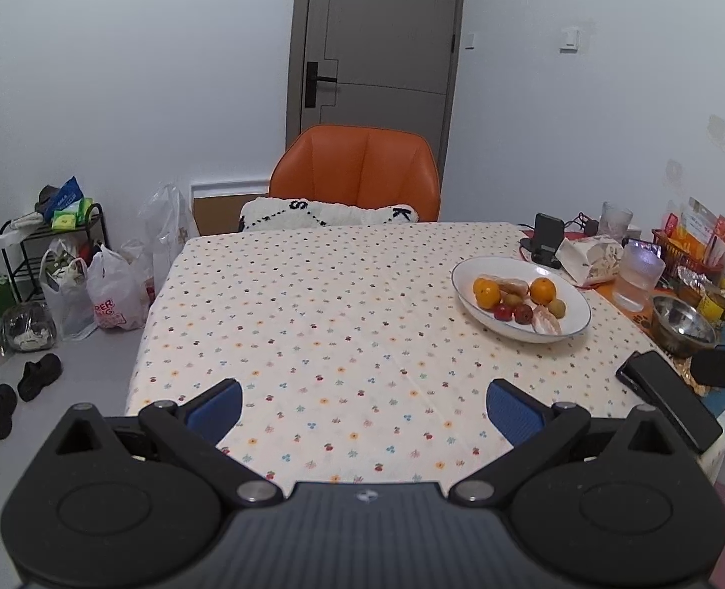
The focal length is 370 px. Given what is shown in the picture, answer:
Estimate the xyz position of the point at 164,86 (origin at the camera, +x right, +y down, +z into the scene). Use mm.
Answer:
(-937, -978, 1369)

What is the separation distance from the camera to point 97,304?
128.0cm

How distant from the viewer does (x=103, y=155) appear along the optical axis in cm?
142.5

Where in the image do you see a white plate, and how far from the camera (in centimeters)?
(475, 275), 53.2 centimeters

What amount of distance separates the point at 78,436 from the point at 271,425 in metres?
0.253

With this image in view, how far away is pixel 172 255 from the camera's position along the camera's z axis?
151.1 cm

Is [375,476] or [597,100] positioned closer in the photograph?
[375,476]

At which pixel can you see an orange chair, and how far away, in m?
(358,173), 1.017 m

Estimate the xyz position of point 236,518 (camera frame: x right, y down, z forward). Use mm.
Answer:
(-21, 37, 51)

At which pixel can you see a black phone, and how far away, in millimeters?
[670, 400], 312 millimeters

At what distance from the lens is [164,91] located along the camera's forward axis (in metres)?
1.384

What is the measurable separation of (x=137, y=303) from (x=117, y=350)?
0.228 meters

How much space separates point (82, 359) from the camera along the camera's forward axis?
1.270 meters

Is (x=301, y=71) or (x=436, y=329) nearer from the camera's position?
(x=436, y=329)

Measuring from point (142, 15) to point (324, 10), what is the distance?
0.884 metres

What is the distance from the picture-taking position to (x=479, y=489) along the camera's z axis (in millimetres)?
60

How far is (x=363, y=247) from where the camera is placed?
63.9 cm

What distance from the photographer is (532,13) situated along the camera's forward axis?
1070mm

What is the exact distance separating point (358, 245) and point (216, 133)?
1351 millimetres

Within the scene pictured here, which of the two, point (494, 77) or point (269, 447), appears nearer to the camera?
point (269, 447)

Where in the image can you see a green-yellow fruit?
[556,307]
